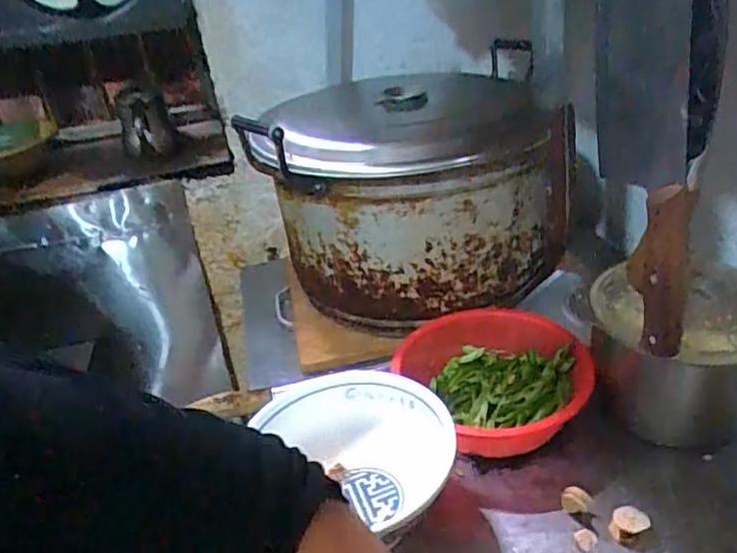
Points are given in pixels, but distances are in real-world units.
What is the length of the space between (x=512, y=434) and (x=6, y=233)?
0.92 m

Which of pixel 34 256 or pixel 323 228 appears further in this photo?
pixel 34 256

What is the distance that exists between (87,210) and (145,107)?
219 mm

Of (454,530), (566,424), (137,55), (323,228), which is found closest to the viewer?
(454,530)

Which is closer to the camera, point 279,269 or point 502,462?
point 502,462

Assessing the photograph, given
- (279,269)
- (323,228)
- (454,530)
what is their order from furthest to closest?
(279,269) → (323,228) → (454,530)

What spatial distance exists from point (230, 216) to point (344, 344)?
0.37 meters

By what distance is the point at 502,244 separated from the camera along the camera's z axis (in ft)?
2.44

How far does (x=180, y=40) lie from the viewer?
44.12 inches

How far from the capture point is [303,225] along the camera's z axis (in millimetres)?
794

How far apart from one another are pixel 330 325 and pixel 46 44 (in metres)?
0.81

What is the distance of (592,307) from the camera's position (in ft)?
2.09

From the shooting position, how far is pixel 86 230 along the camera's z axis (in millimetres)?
1093

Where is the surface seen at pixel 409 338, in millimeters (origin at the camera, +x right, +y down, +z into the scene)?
(50, 75, 757)

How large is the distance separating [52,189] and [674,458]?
0.99 metres

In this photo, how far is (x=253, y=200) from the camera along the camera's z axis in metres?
1.05

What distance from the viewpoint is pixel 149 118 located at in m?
1.16

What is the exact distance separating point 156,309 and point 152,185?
9.56 inches

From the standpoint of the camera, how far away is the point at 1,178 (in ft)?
3.42

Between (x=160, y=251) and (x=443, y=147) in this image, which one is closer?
(x=443, y=147)

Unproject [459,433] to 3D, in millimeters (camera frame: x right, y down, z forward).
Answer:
(87, 149, 586)

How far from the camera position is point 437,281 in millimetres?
743

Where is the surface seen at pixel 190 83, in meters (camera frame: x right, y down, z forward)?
(-0.335, -0.365, 1.198)
